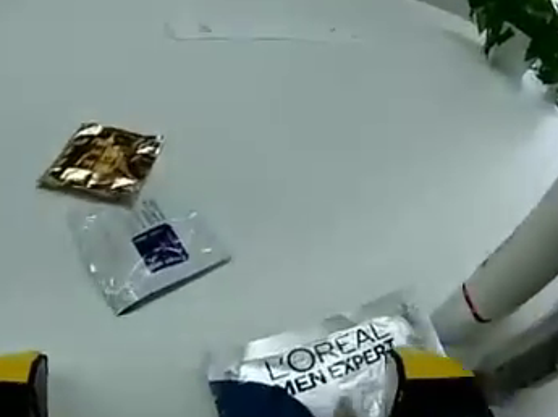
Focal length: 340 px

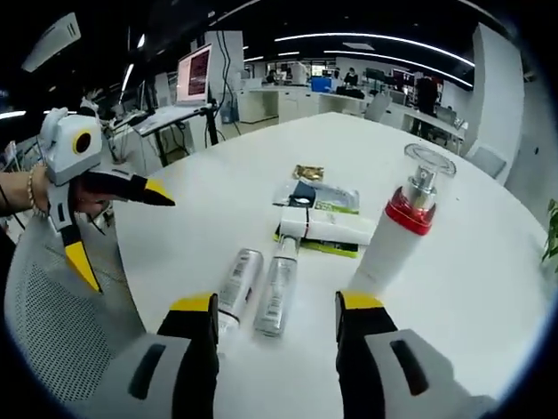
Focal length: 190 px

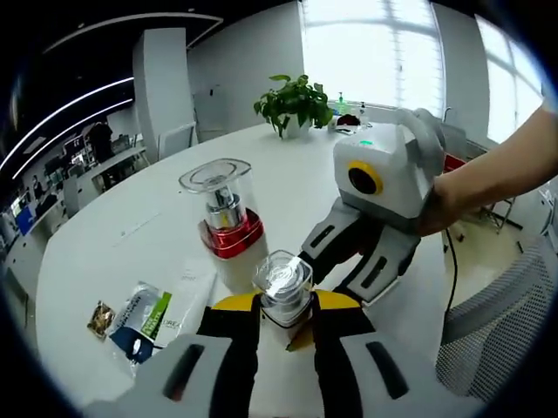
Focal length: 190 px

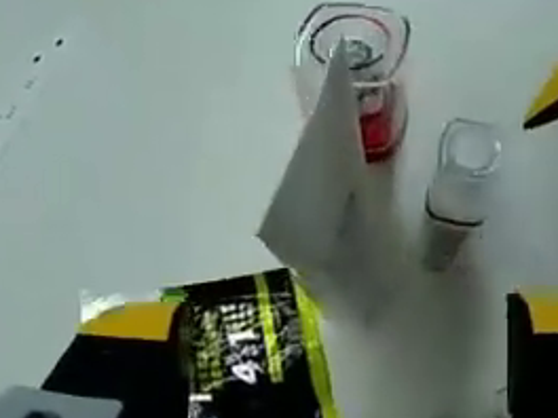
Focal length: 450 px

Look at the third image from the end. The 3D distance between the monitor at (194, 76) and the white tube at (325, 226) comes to 71.6 cm.
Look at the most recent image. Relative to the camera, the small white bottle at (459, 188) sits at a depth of 17.5 cm.
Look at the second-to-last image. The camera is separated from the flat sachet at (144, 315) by 16.2 cm.
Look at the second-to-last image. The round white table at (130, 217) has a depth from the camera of 37.6 cm.
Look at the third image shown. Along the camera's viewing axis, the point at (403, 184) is 9.1 cm out.
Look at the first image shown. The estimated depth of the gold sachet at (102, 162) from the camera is 18.8 cm.
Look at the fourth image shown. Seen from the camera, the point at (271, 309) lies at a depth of 27.6 cm.
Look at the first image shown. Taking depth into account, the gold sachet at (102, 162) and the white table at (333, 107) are 20.2 cm apart.
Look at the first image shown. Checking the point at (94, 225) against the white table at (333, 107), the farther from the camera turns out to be the white table at (333, 107).
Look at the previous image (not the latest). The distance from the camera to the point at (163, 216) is 37.2 cm.
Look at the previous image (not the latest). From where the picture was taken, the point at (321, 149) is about 69.5 cm away.
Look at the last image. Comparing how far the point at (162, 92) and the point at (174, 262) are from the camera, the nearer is the point at (174, 262).
